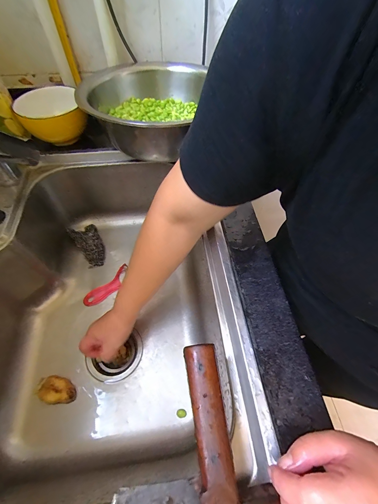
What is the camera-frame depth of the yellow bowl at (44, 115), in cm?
49.5
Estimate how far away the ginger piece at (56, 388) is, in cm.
40.8
